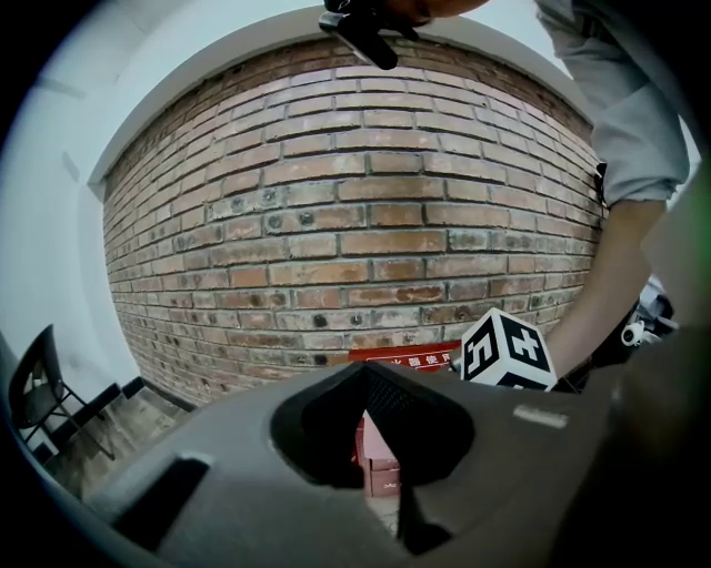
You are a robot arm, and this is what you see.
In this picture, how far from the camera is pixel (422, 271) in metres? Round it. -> 0.36
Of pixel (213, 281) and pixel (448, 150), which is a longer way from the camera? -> pixel (213, 281)
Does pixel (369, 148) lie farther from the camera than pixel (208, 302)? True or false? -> false
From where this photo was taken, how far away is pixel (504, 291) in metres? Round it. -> 0.37
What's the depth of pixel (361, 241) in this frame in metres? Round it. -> 0.35
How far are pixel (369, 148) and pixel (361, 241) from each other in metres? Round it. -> 0.21
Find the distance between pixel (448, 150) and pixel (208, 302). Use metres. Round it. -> 0.75
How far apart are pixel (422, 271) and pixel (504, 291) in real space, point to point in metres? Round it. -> 0.25
